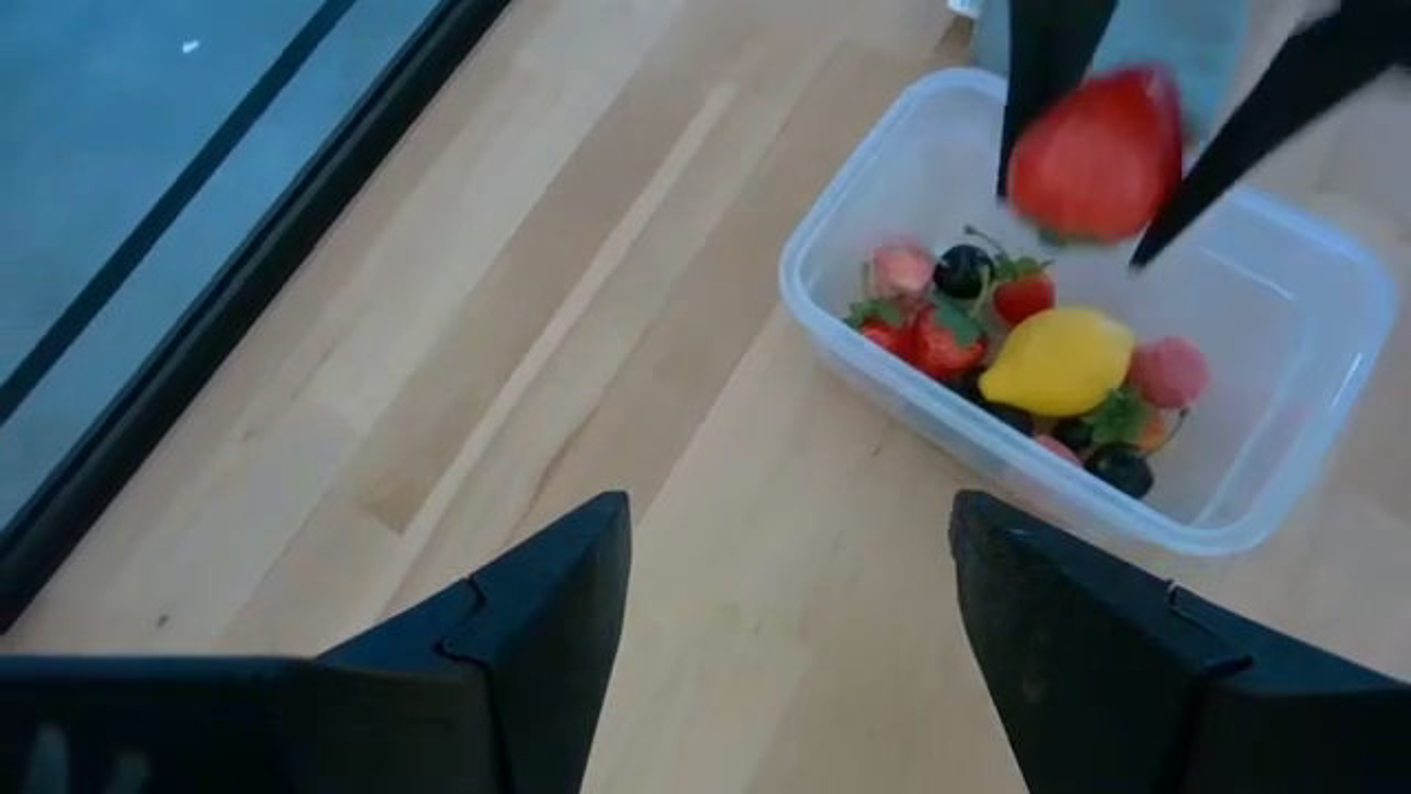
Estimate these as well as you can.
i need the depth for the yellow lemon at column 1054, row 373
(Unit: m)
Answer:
about 0.278 metres
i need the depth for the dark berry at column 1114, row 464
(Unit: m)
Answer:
about 0.282 metres
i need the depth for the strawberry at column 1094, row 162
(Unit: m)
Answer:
about 0.194 metres
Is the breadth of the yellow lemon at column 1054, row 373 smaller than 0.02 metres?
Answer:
no
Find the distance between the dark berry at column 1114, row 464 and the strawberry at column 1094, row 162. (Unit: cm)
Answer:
about 13.7 centimetres
